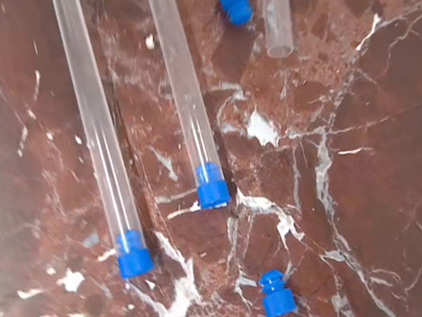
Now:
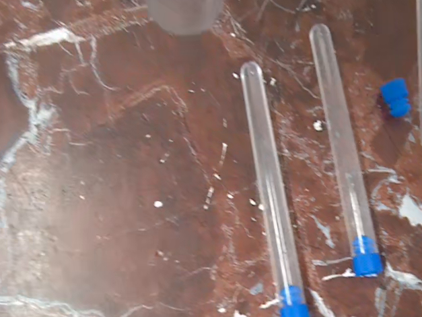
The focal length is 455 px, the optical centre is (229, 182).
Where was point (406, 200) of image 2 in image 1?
[254, 118]
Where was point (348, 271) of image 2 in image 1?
[194, 204]
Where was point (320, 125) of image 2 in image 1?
[152, 41]
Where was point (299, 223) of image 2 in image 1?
[135, 158]
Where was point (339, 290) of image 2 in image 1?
[186, 226]
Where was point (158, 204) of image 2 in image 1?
out of view
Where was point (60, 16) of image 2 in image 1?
out of view
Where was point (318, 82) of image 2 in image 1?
out of view
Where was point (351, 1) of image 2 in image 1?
out of view
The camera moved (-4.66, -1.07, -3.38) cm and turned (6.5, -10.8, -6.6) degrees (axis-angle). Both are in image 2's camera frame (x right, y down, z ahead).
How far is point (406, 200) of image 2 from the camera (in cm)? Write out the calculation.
Same point in image 1: (254, 118)
Lens distortion: small
Corrected for the turn = (254, 118) rotated by (-6.5, 10.8, 6.6) degrees = (346, 177)
Disparity in x = 346 - 406 = -60 px
Pixels from centre = 346 - 229 = 117 px
Depth = (focal length * move right - pixels from centre * move ahead) / disparity = (455 * (-4.66) - 117 * (-3.38)) / (-60) = (-2120.3 - (-395.46)) / (-60) = -1724.84 / (-60) = 28.7 cm
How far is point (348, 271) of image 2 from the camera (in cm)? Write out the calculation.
Same point in image 1: (194, 204)
Lens distortion: small, but non-square pixels can throw off triangulation
Depth: about 27.3 cm
